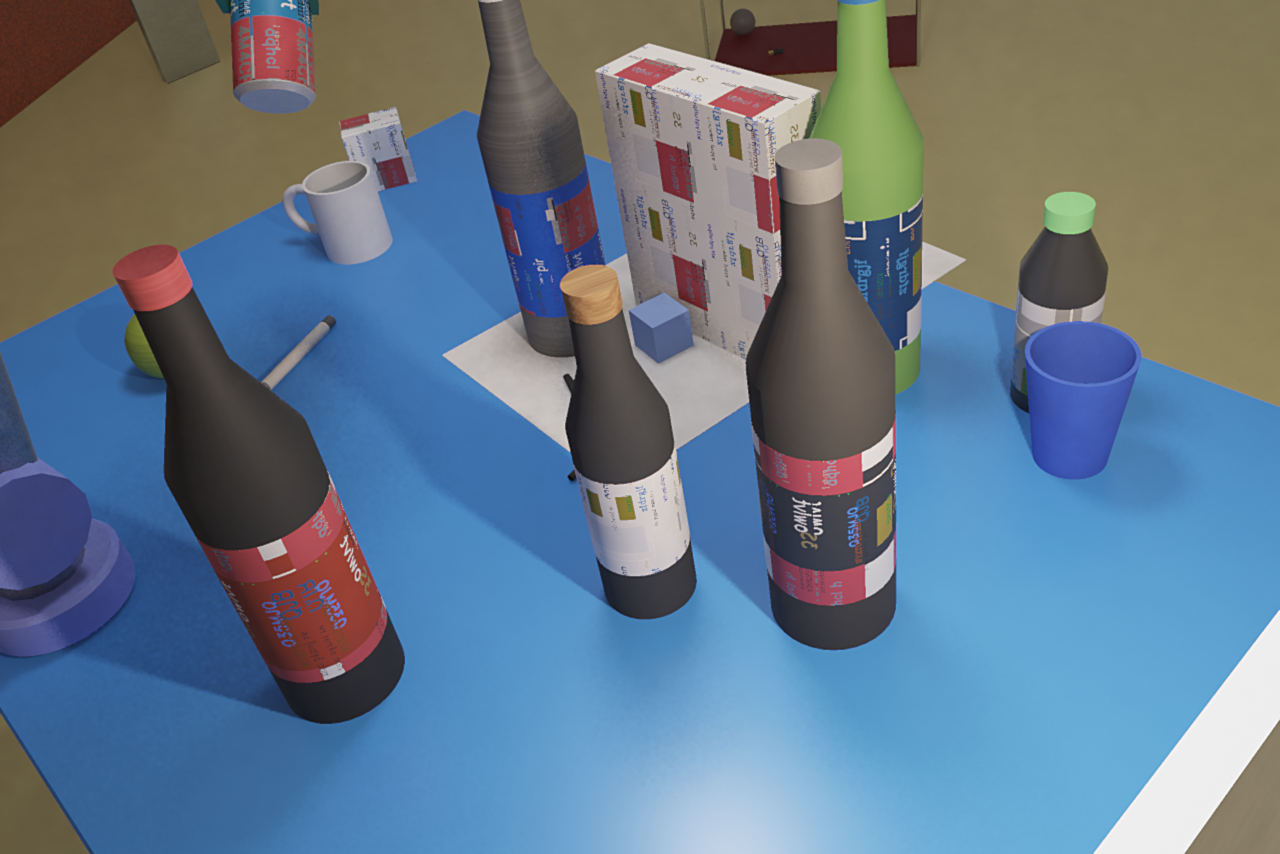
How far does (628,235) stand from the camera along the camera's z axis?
93.6 cm

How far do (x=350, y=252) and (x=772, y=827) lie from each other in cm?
72.1

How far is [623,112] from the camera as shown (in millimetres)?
853

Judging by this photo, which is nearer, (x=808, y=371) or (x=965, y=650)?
(x=808, y=371)

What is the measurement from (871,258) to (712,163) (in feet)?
0.431

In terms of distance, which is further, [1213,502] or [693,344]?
[693,344]

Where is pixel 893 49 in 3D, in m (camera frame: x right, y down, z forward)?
(0.623, -0.928, 2.834)

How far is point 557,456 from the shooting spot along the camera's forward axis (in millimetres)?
850

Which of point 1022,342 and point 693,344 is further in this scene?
point 693,344

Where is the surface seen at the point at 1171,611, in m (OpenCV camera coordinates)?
(0.307, 0.106, 0.665)

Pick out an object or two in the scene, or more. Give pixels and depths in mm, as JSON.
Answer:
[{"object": "box", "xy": [379, 147], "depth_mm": 1197}, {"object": "bottle", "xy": [823, 421], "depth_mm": 567}]

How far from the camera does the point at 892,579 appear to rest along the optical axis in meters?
0.668

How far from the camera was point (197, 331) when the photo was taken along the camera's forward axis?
545 millimetres

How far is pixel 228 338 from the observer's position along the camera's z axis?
104.3cm

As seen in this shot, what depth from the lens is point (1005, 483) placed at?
76.3 cm

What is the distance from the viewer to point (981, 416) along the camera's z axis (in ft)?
2.680

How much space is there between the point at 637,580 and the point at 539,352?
31.1 centimetres

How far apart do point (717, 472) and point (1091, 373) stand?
25.7cm
